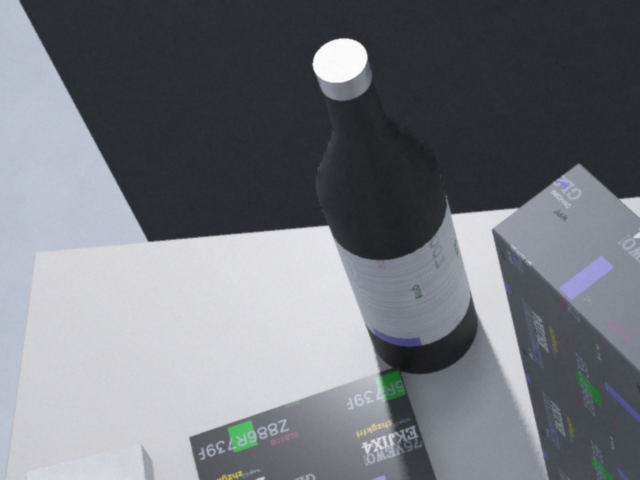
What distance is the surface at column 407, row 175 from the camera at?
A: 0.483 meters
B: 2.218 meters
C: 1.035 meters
C: 1.035 meters
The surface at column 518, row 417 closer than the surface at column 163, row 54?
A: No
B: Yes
B: Yes
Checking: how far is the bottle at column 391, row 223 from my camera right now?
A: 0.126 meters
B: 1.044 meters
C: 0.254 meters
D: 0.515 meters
B: 1.044 meters
